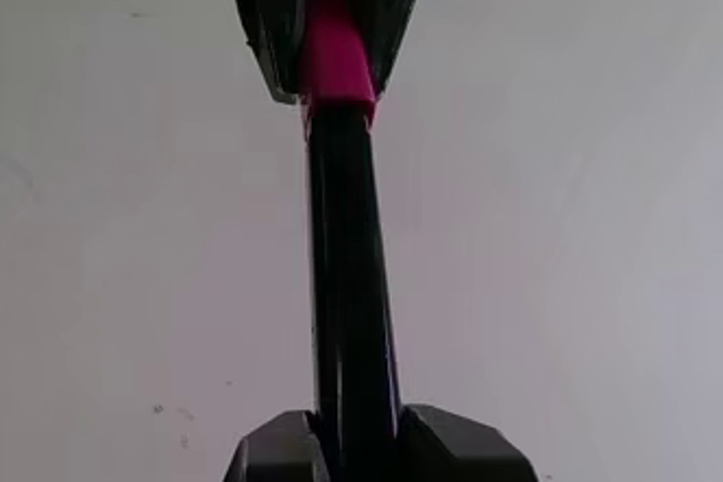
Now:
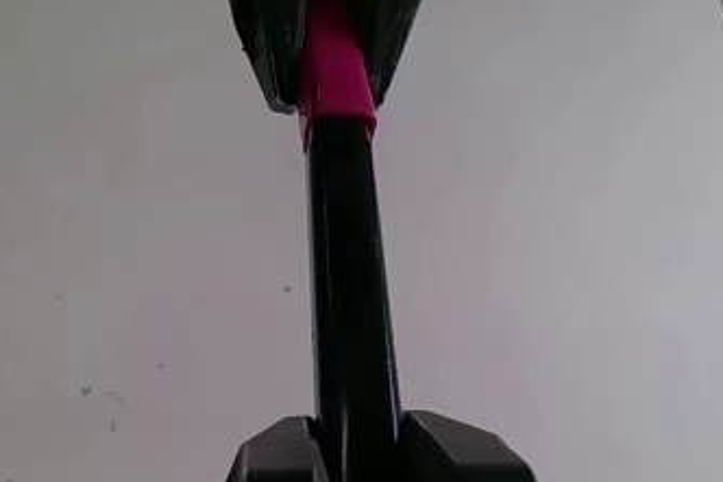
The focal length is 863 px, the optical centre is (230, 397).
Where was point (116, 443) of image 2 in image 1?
[180, 463]
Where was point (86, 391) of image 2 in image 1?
[148, 413]
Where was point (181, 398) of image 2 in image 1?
[242, 416]
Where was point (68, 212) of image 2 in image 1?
[124, 240]
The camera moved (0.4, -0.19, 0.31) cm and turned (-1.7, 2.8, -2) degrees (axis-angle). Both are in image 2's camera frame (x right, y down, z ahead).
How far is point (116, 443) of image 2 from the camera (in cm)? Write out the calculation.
In image 1: (180, 463)
Lens distortion: small
With the camera's turn undone = (180, 463) rotated by (1.7, -2.8, 2) degrees = (136, 435)
Disparity in x = 136 - 116 = 20 px
Pixels from centre = 136 - 230 = -94 px
Depth = (focal length * move right - pixels from centre * move ahead) / disparity = (863 * 0.4 - (-94) * 0.31) / 20 = (345.2 - (-29.14)) / 20 = 374.34 / 20 = 18.7 cm
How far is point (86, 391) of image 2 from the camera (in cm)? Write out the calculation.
In image 1: (148, 413)
Lens distortion: small
With the camera's turn undone = (148, 413) rotated by (1.7, -2.8, 2) degrees = (105, 384)
Disparity in x = 105 - 86 = 19 px
Pixels from centre = 105 - 230 = -125 px
Depth = (focal length * move right - pixels from centre * move ahead) / disparity = (863 * 0.4 - (-125) * 0.31) / 19 = (345.2 - (-38.75)) / 19 = 383.95 / 19 = 20.2 cm
